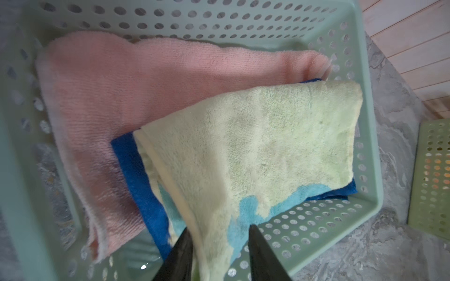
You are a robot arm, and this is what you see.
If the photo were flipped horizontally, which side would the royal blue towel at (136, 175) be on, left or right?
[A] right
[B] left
[A]
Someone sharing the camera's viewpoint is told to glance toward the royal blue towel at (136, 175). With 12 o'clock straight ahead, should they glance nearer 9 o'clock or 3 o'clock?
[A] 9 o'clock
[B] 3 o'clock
[A]
